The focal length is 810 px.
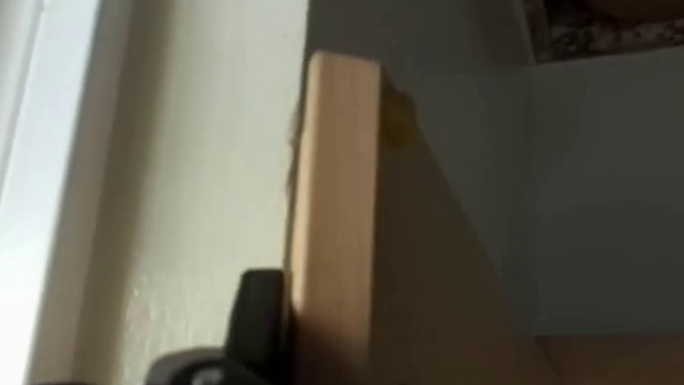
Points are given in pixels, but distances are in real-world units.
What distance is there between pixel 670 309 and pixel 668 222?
0.090 metres

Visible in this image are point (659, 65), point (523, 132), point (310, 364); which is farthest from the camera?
point (659, 65)

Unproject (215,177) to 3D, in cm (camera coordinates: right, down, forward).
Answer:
(-3.4, -0.4, 21.7)

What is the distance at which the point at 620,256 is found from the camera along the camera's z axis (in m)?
0.809

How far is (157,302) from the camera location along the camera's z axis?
0.688 feet

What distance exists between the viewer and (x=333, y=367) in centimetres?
14.8

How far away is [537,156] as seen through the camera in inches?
34.65

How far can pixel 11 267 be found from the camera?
0.210 m

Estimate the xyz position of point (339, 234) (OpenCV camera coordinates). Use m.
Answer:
(-0.001, 0.008, 0.158)

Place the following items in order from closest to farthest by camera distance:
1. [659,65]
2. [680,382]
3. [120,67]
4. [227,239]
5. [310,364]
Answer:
[310,364] < [227,239] < [120,67] < [680,382] < [659,65]

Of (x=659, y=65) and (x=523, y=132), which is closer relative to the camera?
(x=523, y=132)

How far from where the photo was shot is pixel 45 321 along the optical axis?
20.2 centimetres

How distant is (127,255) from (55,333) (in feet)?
0.089

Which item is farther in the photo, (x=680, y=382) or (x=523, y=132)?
(x=523, y=132)

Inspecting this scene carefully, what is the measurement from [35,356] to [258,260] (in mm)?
59

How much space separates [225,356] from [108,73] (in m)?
0.138

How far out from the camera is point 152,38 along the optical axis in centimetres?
24.1

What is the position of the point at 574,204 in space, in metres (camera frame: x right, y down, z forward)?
(0.244, 0.013, 0.845)

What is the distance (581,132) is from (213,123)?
2.347 feet

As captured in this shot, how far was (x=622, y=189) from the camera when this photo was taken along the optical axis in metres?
0.835

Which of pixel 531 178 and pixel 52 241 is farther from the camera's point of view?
pixel 531 178

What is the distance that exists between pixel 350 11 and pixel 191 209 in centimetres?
9.0

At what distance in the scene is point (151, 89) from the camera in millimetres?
235
